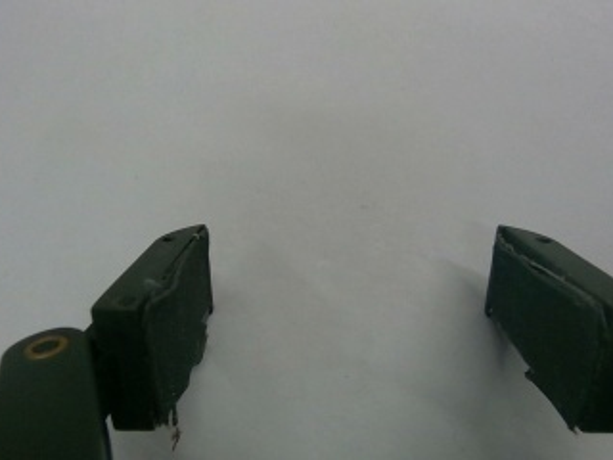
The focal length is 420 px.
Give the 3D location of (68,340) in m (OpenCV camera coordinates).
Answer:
(-0.040, 0.019, 0.071)

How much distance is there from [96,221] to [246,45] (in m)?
0.090

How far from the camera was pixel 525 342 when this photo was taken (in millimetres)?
92

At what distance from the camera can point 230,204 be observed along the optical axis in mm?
149

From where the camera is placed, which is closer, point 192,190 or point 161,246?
point 161,246

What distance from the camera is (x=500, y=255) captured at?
0.341 feet

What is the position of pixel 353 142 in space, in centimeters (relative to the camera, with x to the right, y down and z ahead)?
(1.8, -3.3, 15.7)

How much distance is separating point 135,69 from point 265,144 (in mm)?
61

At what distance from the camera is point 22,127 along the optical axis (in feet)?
0.508

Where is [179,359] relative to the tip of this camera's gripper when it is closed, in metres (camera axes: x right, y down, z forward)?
(-0.037, 0.020, -0.028)

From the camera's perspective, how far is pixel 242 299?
5.48 inches

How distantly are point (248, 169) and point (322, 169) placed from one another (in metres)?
0.027

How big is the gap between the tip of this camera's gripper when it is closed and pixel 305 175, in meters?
0.050

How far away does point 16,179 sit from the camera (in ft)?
0.489

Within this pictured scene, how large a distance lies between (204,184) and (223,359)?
0.200 feet

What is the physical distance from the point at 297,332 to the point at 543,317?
0.074 meters

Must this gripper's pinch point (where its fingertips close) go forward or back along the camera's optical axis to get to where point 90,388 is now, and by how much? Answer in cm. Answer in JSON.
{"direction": "back", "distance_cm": 4.9}

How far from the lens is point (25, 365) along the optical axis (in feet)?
0.217

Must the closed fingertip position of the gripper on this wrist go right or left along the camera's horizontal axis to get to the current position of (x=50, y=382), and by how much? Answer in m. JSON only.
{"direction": "left", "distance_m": 0.050}

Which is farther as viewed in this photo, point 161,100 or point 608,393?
point 161,100

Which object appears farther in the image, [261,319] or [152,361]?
[261,319]

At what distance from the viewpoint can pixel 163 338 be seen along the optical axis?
3.06 inches

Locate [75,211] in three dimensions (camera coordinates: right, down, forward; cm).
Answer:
(-8.0, -0.6, 14.6)

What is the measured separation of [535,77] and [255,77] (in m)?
0.114

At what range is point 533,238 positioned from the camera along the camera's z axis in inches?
3.76
